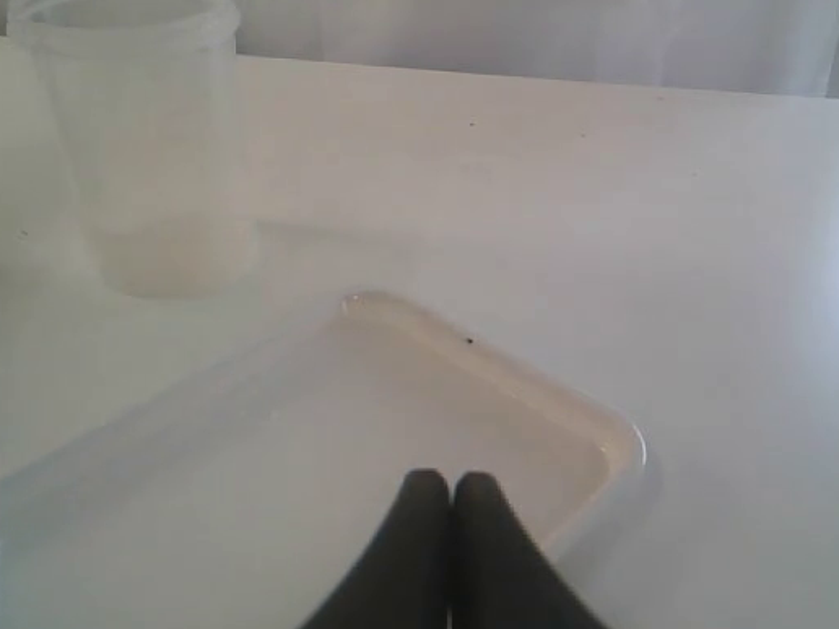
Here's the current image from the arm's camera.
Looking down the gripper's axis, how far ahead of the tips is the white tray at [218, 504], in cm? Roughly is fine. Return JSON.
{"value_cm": 15}
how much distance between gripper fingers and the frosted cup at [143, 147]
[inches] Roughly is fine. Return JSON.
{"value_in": 11}
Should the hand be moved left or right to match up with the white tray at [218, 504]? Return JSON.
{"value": "left"}
